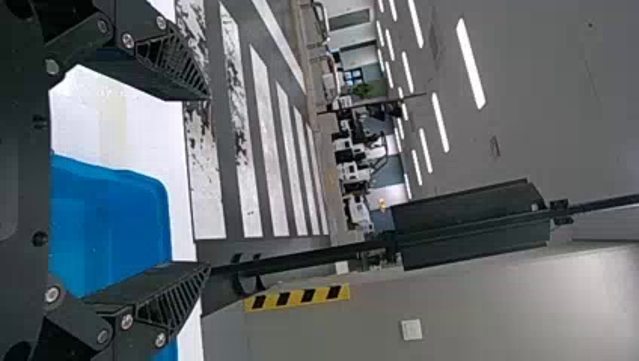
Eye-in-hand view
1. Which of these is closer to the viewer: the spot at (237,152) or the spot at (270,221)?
Going with the spot at (237,152).
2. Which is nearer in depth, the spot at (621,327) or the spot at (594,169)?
That's the spot at (621,327).
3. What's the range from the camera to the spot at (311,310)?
2.28 meters.
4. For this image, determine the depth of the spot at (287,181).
I'd say 4.25 meters.
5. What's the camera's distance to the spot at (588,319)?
1.92 meters from the camera.
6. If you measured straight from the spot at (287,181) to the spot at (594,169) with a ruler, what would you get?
Estimated: 3.09 meters.
